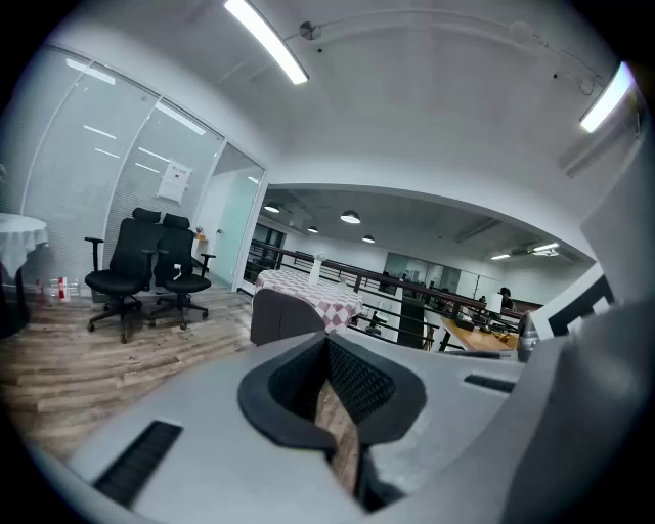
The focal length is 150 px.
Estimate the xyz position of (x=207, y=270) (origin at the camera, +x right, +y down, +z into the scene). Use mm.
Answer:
(-2719, 248, 3013)

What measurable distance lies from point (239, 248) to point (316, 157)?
211.0 centimetres

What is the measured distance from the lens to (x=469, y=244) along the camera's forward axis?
195.17 inches

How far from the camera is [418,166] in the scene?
1744 mm

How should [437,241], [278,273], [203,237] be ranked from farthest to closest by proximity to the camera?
1. [437,241]
2. [203,237]
3. [278,273]

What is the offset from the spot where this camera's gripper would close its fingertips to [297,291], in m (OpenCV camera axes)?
(-0.225, 0.177, 1.002)

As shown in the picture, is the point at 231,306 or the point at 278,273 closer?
the point at 278,273

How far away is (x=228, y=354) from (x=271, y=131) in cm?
348.7

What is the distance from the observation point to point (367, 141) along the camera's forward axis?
2.05m

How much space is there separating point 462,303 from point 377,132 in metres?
2.75

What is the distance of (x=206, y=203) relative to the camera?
2.95 m

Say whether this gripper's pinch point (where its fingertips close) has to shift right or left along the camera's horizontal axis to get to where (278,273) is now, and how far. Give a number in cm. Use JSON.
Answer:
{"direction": "left", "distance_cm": 50.4}

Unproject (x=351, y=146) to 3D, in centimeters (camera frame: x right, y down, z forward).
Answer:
(39.6, -181.7, 215.1)

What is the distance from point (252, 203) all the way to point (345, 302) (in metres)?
2.47

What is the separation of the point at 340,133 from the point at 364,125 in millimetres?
442

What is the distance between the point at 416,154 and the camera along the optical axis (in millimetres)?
1759

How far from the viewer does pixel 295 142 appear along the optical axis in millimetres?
2654

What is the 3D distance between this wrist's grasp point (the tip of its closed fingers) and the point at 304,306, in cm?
65.5

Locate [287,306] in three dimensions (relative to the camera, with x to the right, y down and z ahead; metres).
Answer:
(-0.198, 0.233, 0.741)

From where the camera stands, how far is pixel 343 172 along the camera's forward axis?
7.109ft

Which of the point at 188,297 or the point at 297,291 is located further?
the point at 188,297

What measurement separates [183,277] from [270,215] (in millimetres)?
4644

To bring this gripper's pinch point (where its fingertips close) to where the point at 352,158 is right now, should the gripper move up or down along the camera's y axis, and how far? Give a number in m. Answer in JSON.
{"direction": "up", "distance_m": 1.630}

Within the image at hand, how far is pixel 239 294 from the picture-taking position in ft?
8.48

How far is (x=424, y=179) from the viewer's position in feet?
5.61

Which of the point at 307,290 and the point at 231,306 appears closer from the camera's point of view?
the point at 307,290

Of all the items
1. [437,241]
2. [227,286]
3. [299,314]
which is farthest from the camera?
[437,241]
